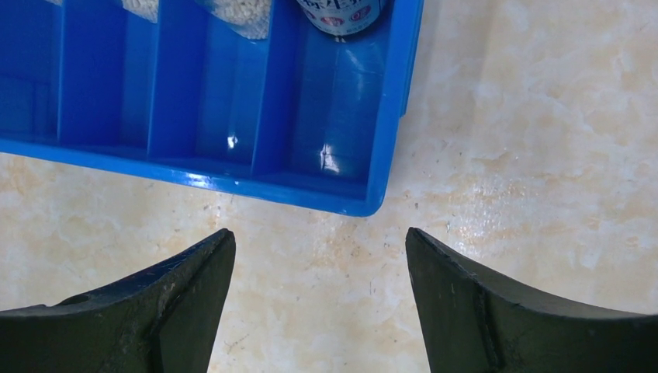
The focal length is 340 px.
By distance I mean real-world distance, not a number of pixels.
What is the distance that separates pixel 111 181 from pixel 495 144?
351 millimetres

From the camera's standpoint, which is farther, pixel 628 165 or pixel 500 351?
pixel 628 165

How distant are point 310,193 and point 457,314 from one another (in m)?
0.122

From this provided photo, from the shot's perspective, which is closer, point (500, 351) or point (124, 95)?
point (500, 351)

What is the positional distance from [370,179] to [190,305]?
12.1 centimetres

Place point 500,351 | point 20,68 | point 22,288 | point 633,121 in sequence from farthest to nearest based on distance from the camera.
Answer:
point 22,288, point 20,68, point 633,121, point 500,351

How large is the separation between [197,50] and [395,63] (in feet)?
0.589

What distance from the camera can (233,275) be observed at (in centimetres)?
31.2

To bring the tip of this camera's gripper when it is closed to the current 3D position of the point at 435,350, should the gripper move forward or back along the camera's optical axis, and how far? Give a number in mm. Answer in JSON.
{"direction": "back", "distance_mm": 38}

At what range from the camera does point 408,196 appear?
0.897 feet

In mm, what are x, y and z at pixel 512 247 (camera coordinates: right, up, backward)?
(144, -46, -261)

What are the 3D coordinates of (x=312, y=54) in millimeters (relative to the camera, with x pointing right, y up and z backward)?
(-14, 109, -274)

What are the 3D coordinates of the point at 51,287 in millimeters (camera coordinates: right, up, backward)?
(-299, -106, -357)

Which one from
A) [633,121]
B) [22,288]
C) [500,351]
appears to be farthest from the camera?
[22,288]

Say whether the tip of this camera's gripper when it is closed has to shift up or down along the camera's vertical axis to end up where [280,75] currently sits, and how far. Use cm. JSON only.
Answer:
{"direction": "up", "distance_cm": 10.4}

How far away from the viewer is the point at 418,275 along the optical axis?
0.130 metres

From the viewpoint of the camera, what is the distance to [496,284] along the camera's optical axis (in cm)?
8.6

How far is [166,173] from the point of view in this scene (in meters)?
0.216

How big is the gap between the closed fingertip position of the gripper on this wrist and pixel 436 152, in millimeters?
155

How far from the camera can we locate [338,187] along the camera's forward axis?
0.234 metres

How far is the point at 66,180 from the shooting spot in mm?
339

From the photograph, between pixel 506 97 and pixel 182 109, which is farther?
pixel 182 109

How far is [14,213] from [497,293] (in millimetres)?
470

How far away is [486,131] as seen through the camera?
257 millimetres

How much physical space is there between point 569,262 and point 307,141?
226mm

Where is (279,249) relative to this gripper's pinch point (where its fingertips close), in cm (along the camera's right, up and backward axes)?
(-4.0, -3.3, -15.1)

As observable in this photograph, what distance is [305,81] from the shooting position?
277mm
